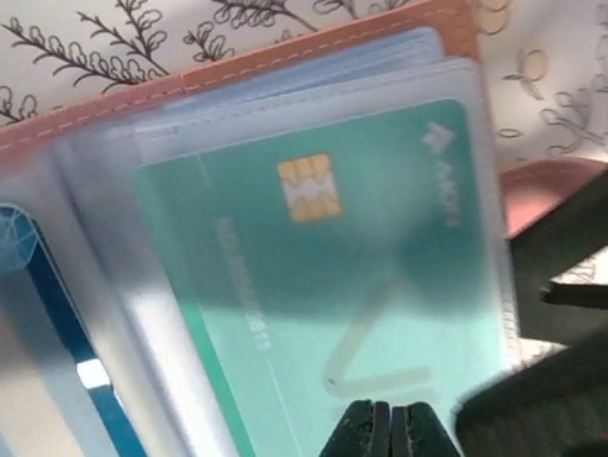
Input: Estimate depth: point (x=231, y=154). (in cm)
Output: Around 10.1 cm.
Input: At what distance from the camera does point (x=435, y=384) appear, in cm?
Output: Its depth is about 11.5 cm.
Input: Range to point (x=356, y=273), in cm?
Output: 10.7 cm, roughly.
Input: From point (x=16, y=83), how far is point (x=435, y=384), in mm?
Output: 86 mm or so.
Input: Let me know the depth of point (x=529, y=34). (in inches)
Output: Point (x=529, y=34) sits about 5.2 in away.
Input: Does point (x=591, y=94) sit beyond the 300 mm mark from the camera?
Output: No
